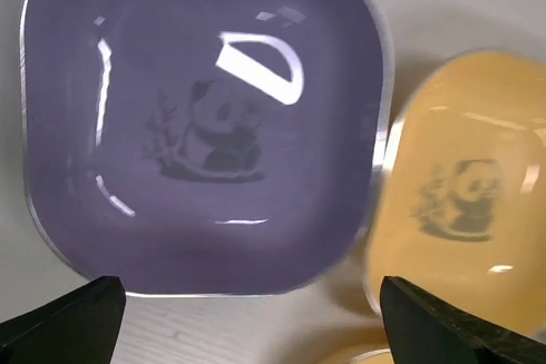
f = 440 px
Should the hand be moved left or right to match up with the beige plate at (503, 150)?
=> right
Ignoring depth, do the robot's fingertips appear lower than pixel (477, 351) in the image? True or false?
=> false
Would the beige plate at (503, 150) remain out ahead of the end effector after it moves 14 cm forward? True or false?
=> false
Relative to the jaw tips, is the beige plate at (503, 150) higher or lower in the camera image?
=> higher
